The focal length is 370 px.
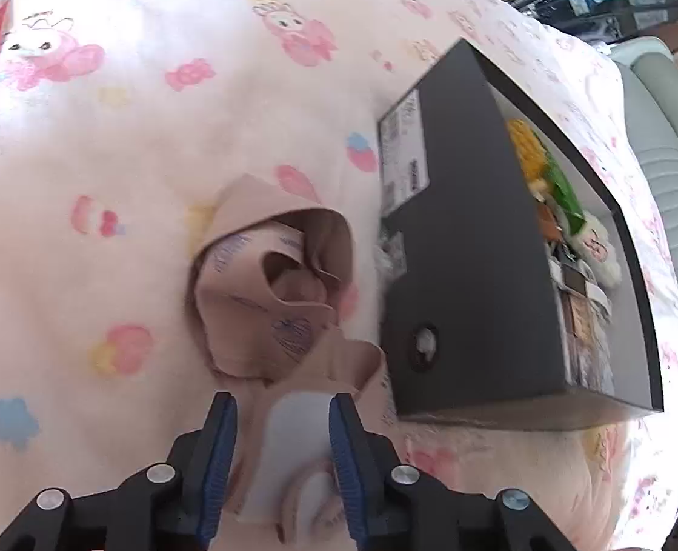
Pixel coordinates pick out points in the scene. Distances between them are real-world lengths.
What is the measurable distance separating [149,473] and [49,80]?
203 millimetres

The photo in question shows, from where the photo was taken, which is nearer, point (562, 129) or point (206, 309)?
point (206, 309)

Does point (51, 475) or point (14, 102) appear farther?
point (14, 102)

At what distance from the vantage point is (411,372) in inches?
7.45

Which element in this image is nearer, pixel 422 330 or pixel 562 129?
pixel 422 330

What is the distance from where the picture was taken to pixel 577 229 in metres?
0.25

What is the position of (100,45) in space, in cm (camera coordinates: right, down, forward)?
(-13.4, -14.5, 15.9)

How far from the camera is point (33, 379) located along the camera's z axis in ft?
0.33

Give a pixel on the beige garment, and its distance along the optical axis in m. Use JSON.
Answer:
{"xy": [275, 302], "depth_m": 0.145}

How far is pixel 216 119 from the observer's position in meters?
0.19

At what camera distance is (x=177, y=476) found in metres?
0.07

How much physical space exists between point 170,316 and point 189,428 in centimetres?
4.9

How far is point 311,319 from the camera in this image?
150 millimetres

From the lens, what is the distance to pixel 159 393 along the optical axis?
0.437ft

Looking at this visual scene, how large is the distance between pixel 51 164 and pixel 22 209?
2.7 centimetres

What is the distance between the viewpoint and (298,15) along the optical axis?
270mm

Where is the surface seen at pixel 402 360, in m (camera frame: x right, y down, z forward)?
(0.035, 0.046, 0.198)

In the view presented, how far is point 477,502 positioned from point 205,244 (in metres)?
0.14
